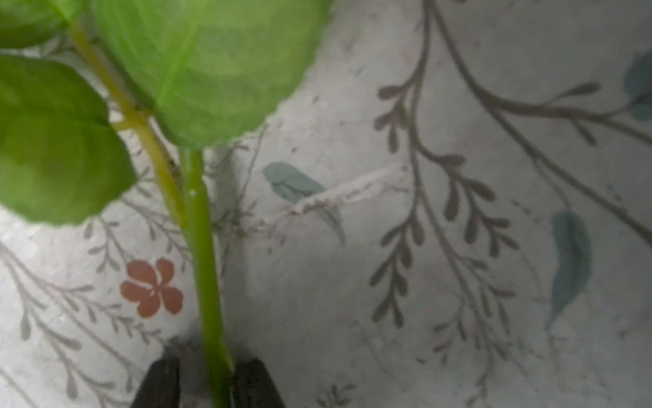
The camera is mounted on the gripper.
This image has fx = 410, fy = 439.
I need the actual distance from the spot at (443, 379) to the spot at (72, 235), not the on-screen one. 9.4 cm
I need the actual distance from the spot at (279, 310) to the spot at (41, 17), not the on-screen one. 7.4 cm
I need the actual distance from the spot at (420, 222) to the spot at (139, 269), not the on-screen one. 6.3 cm
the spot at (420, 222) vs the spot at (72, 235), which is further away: the spot at (420, 222)
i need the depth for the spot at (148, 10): 5.5 cm
